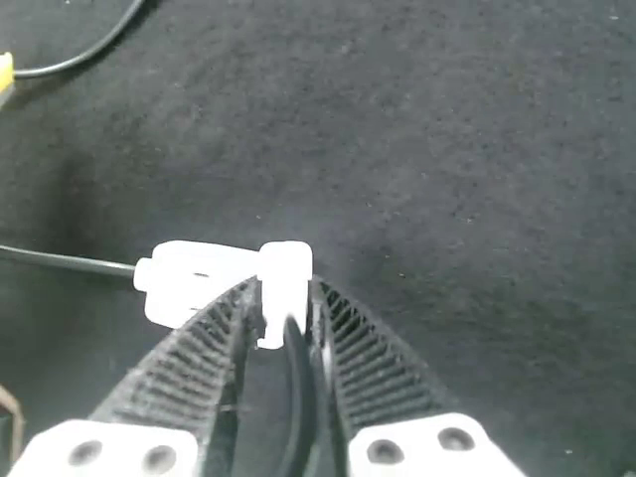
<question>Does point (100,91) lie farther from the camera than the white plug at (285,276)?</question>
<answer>Yes</answer>
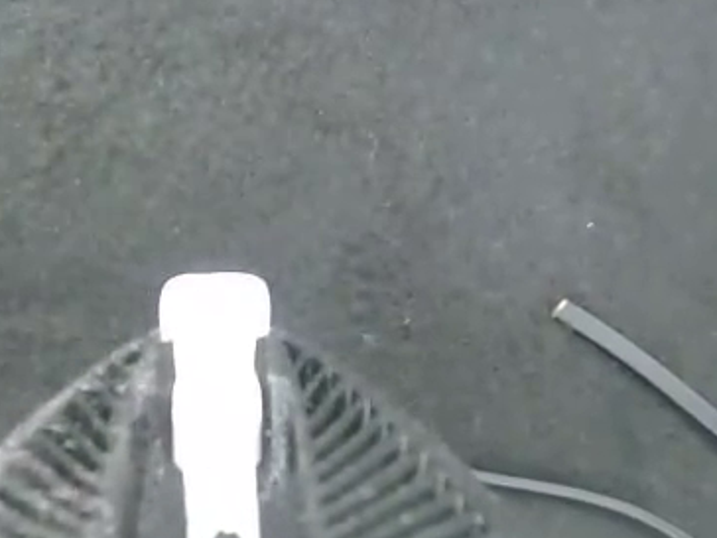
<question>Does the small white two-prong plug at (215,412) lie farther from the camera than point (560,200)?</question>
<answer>No</answer>
